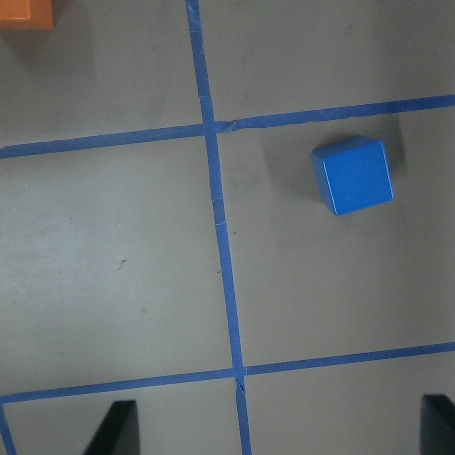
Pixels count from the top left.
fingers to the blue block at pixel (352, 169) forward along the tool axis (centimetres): 21
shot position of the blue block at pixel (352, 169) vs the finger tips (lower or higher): higher
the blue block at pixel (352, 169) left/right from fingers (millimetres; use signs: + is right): +74
